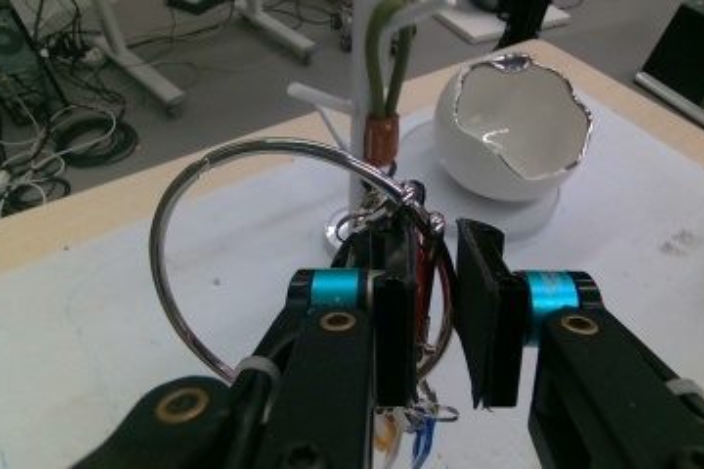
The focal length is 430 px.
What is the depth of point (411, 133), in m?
0.448
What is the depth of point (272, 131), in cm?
47.7
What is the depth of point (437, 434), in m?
0.272
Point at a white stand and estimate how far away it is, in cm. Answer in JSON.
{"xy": [108, 43], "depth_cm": 151.3}
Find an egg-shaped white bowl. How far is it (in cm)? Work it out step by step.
Location: (513, 118)
Edge pixels: (435, 127), (591, 127)
Size in pixels = 591 − 435 = 156 px
Actual size ≈ 13.7 cm
Distance from the camera = focal length × actual size ÷ size in pixels = 430 × 13.7 ÷ 156 = 37.8 cm
